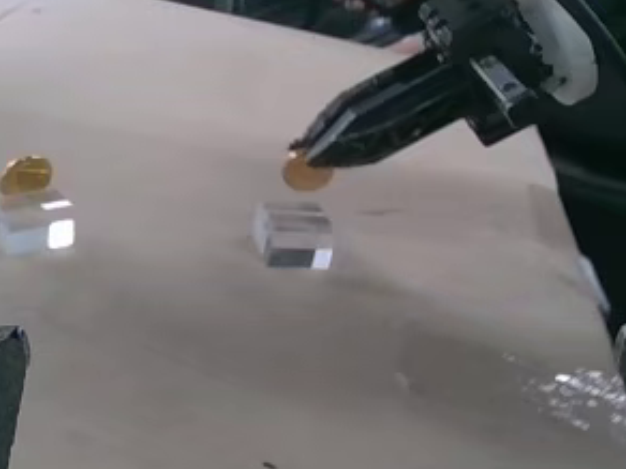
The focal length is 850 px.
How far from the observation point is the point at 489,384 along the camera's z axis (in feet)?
1.062

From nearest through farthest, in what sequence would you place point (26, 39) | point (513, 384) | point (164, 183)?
1. point (513, 384)
2. point (164, 183)
3. point (26, 39)

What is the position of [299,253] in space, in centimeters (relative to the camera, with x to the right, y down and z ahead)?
(-0.8, 0.9, 36.9)

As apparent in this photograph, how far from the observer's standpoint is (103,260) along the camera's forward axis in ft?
1.127

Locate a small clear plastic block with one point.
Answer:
(28, 221)

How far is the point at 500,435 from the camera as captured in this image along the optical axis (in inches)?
11.70

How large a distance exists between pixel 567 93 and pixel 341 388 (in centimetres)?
15.0

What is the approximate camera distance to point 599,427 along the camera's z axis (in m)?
0.313

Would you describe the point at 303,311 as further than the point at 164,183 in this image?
No

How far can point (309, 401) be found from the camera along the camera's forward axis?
0.291 metres

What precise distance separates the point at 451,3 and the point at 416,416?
0.163 metres

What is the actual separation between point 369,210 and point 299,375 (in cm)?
14.8

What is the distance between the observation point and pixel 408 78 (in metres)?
0.361

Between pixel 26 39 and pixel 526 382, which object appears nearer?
pixel 526 382

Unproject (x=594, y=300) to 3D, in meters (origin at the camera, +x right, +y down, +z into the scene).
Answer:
(0.126, 0.031, 0.394)

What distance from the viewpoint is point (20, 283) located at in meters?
0.316

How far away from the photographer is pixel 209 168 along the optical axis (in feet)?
1.450

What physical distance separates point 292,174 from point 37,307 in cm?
14.0
